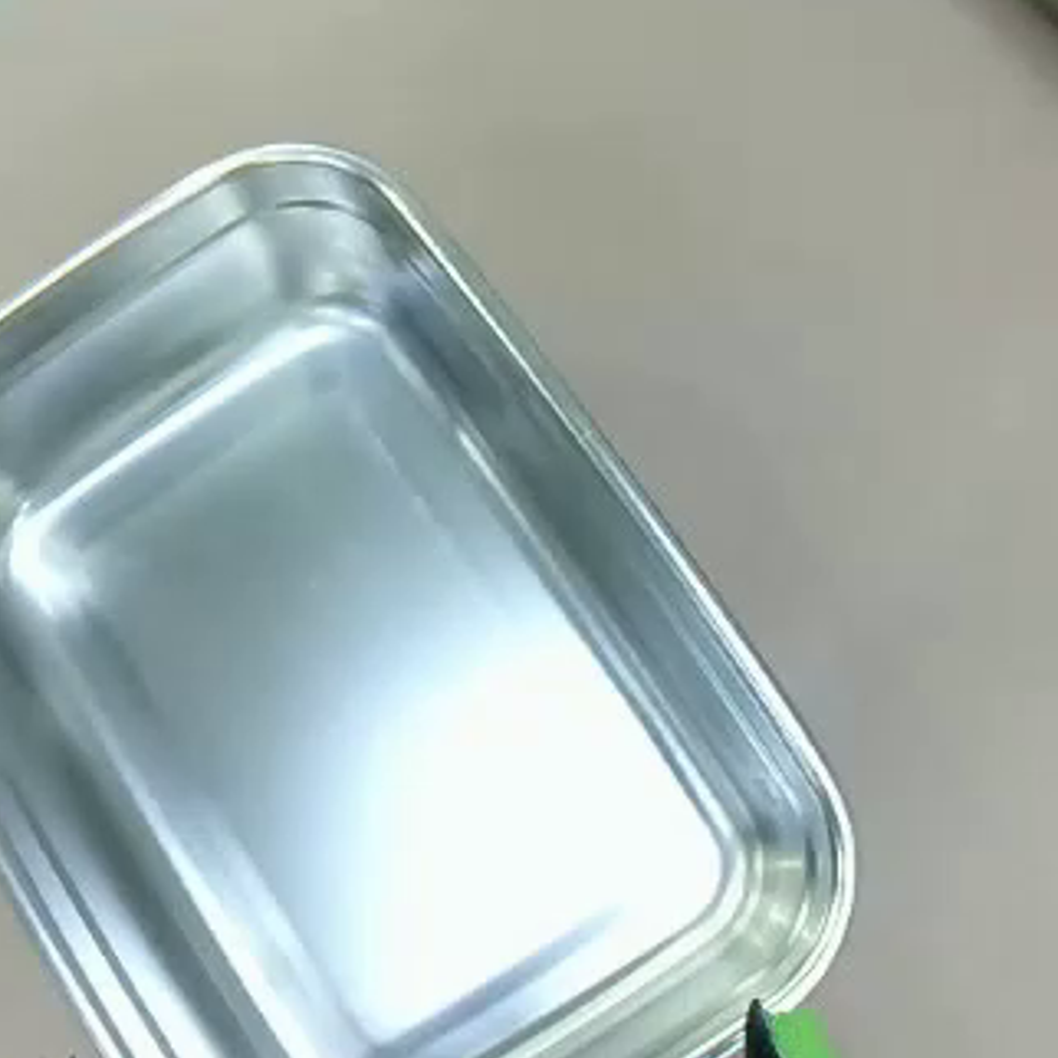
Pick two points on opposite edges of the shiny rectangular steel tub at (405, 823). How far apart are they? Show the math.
True size ~ 12.7 cm
Edges: (17, 900), (642, 499)
Size in pixels = sqrt((642 - 17)**2 + (900 - 499)**2) = 743 px
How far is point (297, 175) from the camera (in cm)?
21.2
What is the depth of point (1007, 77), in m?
0.248
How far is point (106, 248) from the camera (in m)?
0.215
